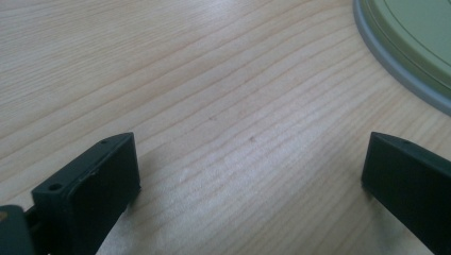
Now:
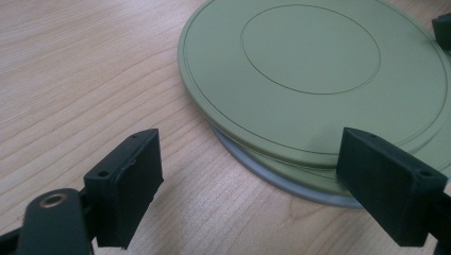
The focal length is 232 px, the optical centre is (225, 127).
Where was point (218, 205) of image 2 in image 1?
[401, 130]
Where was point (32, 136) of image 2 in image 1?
[199, 50]
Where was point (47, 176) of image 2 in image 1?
[225, 87]
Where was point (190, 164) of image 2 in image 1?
[364, 91]
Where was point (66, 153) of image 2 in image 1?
[237, 68]
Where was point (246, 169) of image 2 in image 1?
[423, 102]
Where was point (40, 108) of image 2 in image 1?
[199, 26]
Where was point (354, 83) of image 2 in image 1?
out of view
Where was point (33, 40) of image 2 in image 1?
out of view
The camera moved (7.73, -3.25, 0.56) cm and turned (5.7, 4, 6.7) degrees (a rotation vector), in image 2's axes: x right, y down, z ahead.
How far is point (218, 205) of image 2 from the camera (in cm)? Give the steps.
Same point in image 1: (401, 130)
Lens distortion: small
Corrected for the turn = (401, 130) rotated by (-5.7, -4, -6.7) degrees = (378, 134)
Parallax in x = 378 - 218 = 160 px
Pixels from centre = 378 - 225 = 153 px
Depth = (focal length × move right - pixels from centre × move ahead) / parallax = (232 × 7.73 - 153 × 0.56) / 160 = (1793.36 - 85.68) / 160 = 1707.68 / 160 = 10.7 cm
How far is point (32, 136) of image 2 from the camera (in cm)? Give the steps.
Same point in image 1: (199, 50)
Lens distortion: small
Corrected for the turn = (199, 50) rotated by (-5.7, -4, -6.7) degrees = (176, 79)
Parallax in x = 176 - 32 = 144 px
Pixels from centre = 176 - 225 = -49 px
Depth = (focal length × move right - pixels from centre × move ahead) / parallax = (232 × 7.73 - (-49) × 0.56) / 144 = (1793.36 - (-27.44)) / 144 = 1820.8 / 144 = 12.6 cm
